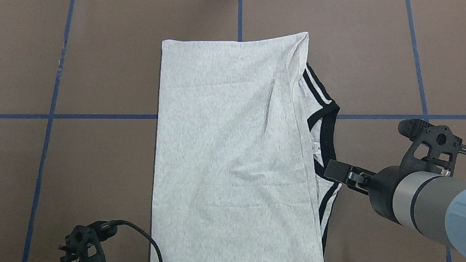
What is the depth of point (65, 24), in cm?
98.0
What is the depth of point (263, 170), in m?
0.844
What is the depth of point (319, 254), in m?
0.776
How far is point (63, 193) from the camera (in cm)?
83.0
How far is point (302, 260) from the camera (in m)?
0.776
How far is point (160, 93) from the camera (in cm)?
89.9
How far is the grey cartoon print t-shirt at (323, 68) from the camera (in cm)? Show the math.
Opposite edges: (306, 32), (340, 105)
Physical size ≈ 18.2 cm
Apparent size = √((340 − 306)² + (105 − 32)²) = 81 px
Focal length ≈ 420 px
Distance = focal length × physical size ÷ apparent size = 420 × 18.2 ÷ 81 = 94.4 cm
